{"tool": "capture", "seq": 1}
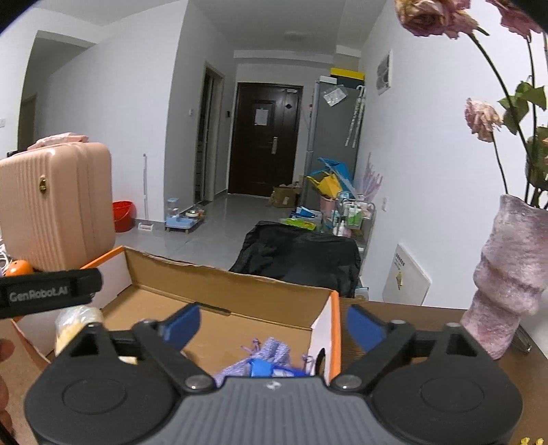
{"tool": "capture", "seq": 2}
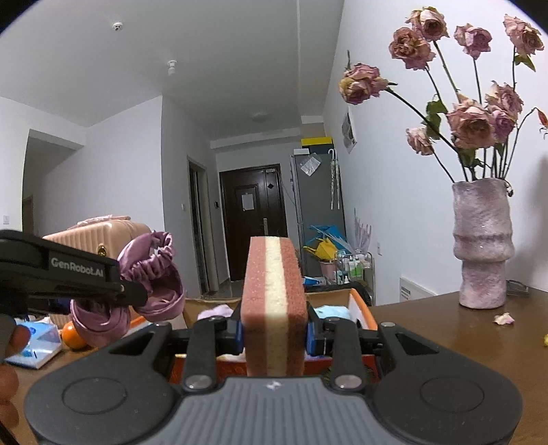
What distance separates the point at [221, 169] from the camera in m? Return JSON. {"value_m": 4.75}
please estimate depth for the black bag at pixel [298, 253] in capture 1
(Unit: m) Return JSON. {"value_m": 1.07}
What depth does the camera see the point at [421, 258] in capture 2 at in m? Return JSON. {"value_m": 1.07}
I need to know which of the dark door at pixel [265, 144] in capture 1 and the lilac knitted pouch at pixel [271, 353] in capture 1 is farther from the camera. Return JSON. {"value": "dark door"}
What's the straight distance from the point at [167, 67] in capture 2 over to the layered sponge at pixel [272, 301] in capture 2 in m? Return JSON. {"value_m": 2.90}
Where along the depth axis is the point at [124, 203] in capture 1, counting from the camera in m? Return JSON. {"value_m": 2.53}
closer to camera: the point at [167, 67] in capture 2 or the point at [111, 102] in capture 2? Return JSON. {"value": "point at [167, 67] in capture 2"}
